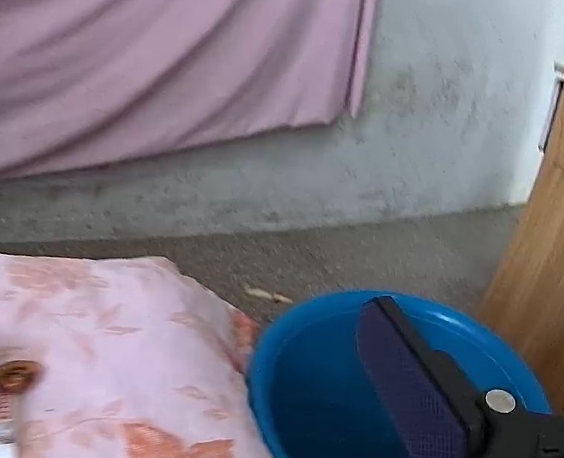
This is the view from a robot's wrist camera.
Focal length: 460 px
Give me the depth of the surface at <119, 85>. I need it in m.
0.91 meters
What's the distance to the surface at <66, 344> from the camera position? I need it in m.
0.26 meters
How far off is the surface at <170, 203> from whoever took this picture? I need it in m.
1.21 meters
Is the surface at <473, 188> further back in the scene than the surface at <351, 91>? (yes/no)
yes
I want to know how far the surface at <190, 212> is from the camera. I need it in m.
1.25 meters
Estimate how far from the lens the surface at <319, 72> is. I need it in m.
1.13 meters
